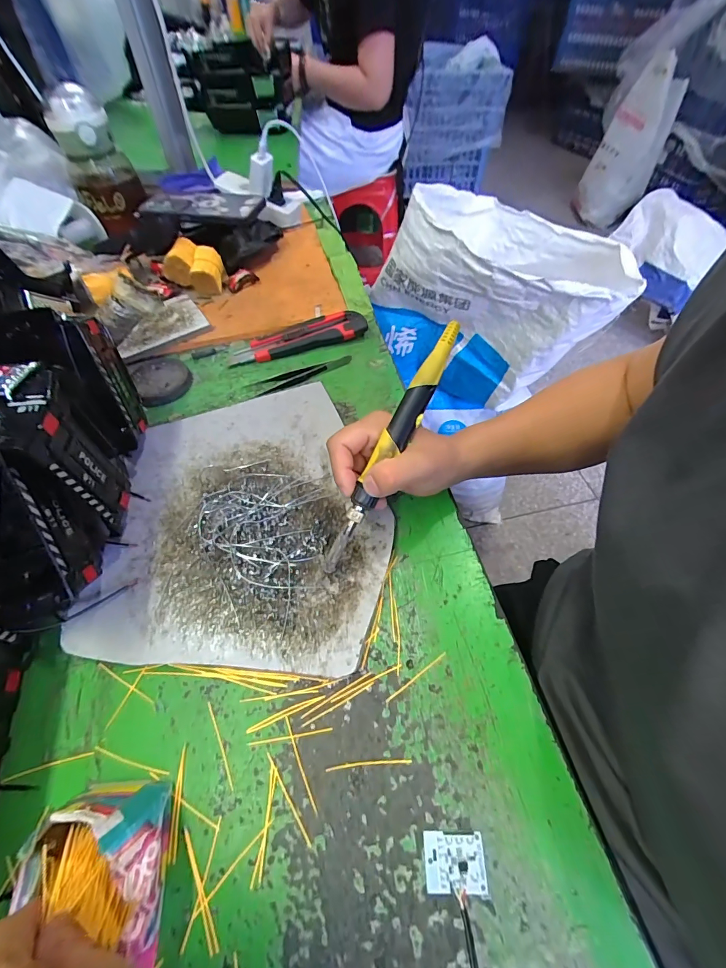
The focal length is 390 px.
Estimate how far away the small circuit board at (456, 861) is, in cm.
21.2
